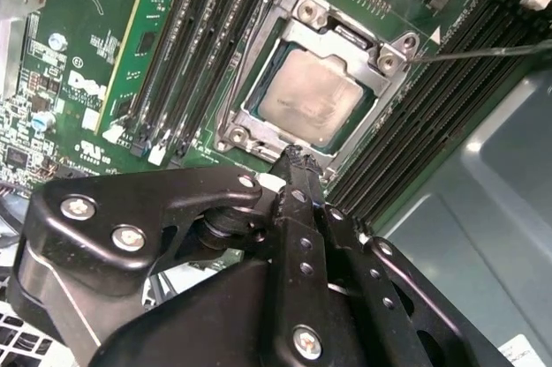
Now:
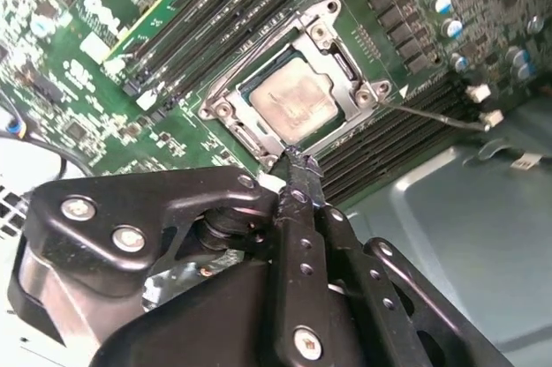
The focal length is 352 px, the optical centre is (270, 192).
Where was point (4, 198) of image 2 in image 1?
hidden
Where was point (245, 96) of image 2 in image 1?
[254, 113]
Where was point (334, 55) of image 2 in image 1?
[334, 29]
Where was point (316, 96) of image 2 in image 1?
[332, 83]
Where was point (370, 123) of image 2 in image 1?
[408, 89]
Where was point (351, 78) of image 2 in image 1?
[366, 47]
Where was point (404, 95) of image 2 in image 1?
[438, 41]
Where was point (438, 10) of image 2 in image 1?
out of view
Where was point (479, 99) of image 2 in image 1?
[542, 4]
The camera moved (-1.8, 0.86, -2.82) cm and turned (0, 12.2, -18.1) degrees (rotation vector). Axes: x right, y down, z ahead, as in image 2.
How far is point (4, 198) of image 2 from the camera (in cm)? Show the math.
In image 1: hidden, so can't triangulate
Depth ~ 25.1 cm
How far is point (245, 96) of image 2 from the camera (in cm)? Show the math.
In image 1: (254, 113)
Lens distortion: small
Corrected for the turn = (254, 113) rotated by (0, -12.2, 18.1) degrees = (205, 98)
Disparity in x = 205 - 245 = -40 px
Pixels from centre = 205 - 270 = -65 px
Depth = (focal length * move right - pixels from centre * move ahead) / disparity = (352 * (-1.8) - (-65) * (-2.82)) / (-40) = (-633.6 - 183.3) / (-40) = -816.9 / (-40) = 20.4 cm
